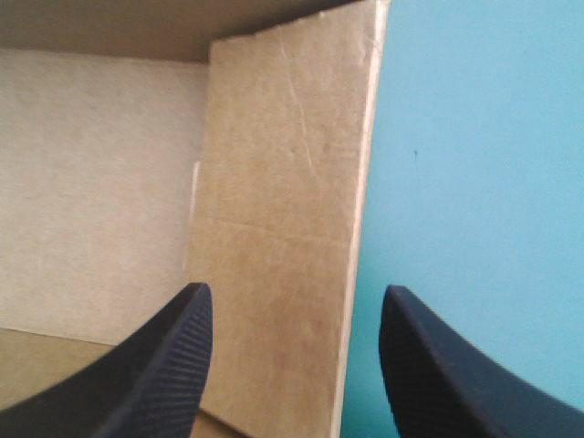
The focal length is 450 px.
Euclidean distance the surface at [85, 169] to the surface at [148, 255] - 6.9 cm
the surface at [477, 45] depth estimate - 27.1 cm
distance between the surface at [151, 380] and the surface at [171, 140] - 22.4 cm
more distant of the surface at [148, 255] / the surface at [151, 380] - The surface at [148, 255]
Euclidean distance the surface at [170, 203] to the surface at [414, 133] - 15.6 cm
